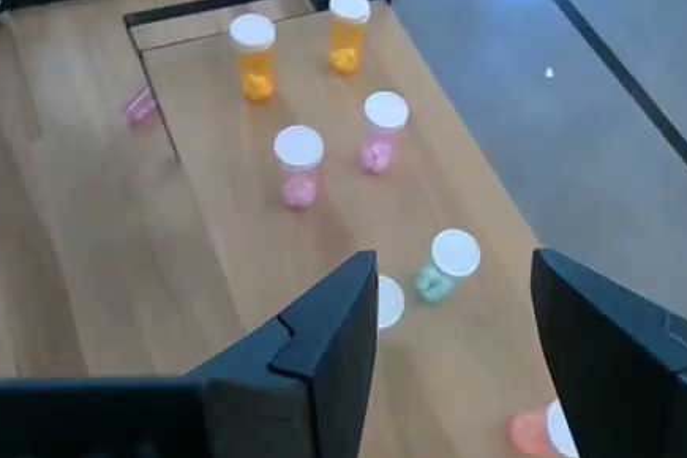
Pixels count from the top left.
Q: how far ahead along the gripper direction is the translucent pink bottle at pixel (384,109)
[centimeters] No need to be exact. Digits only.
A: 21
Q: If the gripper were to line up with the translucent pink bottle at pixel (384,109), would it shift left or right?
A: left
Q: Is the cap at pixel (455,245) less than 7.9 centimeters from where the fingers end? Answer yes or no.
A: no
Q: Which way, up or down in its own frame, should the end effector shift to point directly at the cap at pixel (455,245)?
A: down
